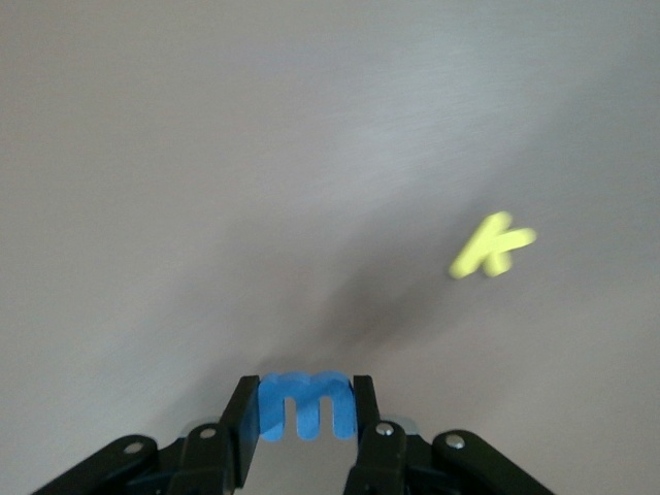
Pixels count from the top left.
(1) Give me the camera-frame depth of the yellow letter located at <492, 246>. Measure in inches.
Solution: 6.9
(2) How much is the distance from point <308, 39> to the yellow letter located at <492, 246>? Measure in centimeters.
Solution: 12.4
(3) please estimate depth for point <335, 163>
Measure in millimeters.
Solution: 183
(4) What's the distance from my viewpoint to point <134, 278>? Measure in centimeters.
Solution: 19.4
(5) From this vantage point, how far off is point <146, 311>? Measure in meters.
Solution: 0.195
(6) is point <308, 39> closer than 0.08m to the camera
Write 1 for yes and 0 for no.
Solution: 0
